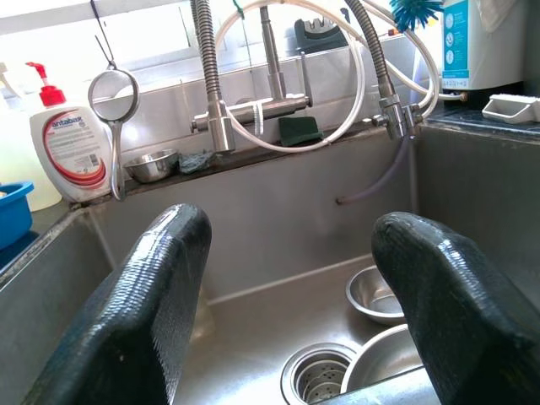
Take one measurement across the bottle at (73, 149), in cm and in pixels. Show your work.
Actual size ~ 18.9 cm
Opposite edges: (42, 65), (92, 198)
Size in pixels = sqrt((92 - 42)**2 + (198 - 65)**2) = 142 px
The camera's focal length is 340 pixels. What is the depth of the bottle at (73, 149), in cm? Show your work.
Depth = focal length * actual size / size in pixels = 340 * 18.9 / 142 = 45.3 cm
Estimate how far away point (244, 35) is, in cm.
52.6
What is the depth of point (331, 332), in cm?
47.2
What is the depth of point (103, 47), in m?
0.52
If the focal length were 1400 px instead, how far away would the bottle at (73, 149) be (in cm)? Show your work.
Depth = focal length * actual size / size in pixels = 1400 * 18.9 / 142 = 186.3 cm
